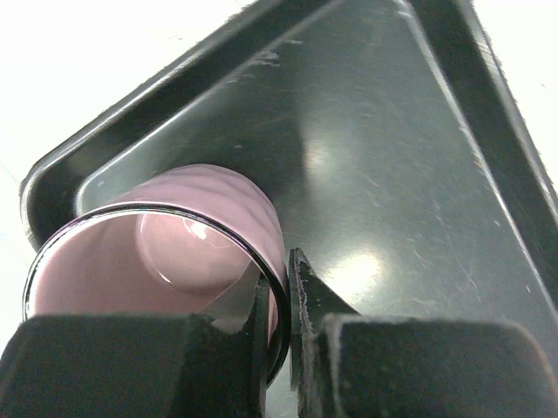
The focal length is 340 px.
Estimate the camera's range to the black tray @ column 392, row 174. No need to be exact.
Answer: 19 centimetres
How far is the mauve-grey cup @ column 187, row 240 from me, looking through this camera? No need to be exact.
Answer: 18 centimetres
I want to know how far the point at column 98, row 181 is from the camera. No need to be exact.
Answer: 19 centimetres
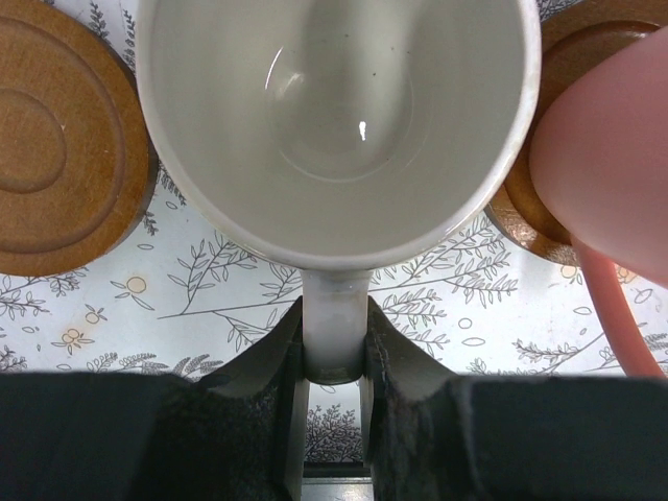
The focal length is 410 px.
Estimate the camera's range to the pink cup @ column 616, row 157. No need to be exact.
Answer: 11 centimetres
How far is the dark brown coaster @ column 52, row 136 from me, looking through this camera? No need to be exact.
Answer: 16 centimetres
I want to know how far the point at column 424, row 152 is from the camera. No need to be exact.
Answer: 13 centimetres
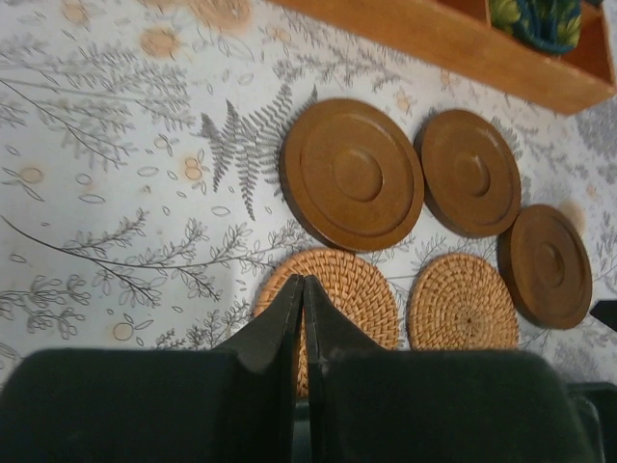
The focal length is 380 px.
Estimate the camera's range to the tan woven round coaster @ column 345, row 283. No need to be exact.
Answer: 24 centimetres
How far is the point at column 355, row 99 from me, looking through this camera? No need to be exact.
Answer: 26 centimetres
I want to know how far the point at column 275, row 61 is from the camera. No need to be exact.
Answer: 26 centimetres
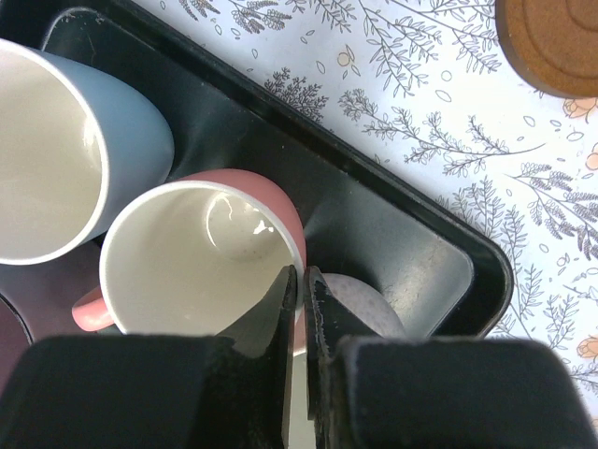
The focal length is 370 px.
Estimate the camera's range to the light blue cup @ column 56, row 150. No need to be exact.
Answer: 20 centimetres
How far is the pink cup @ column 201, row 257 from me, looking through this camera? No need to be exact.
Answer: 19 centimetres
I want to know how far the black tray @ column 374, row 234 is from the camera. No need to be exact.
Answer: 24 centimetres
